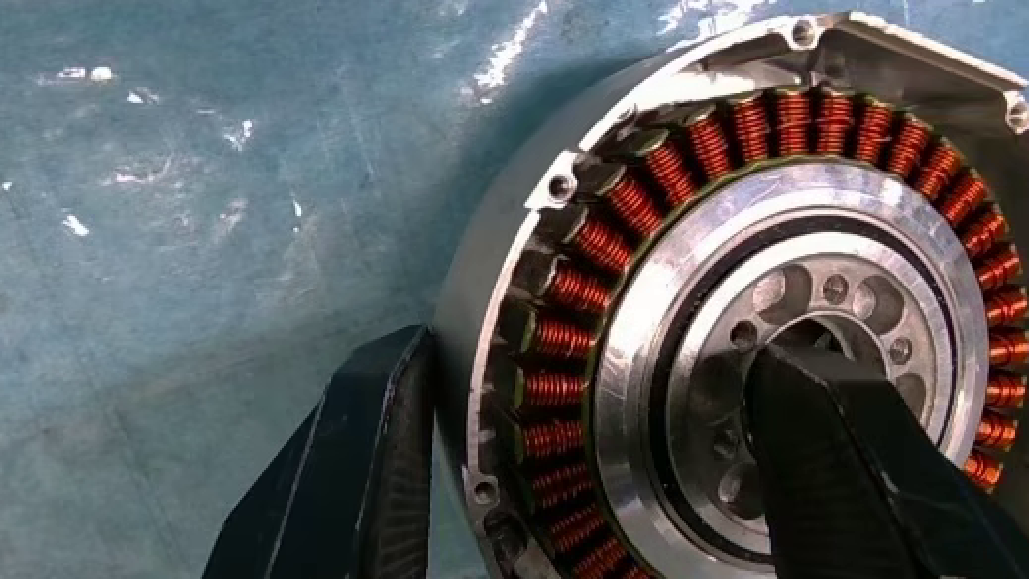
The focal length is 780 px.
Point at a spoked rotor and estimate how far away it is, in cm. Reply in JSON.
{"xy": [679, 229], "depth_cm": 9.4}
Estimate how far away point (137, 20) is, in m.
0.095
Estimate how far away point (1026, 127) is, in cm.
10.6
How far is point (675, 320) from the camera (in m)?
0.095
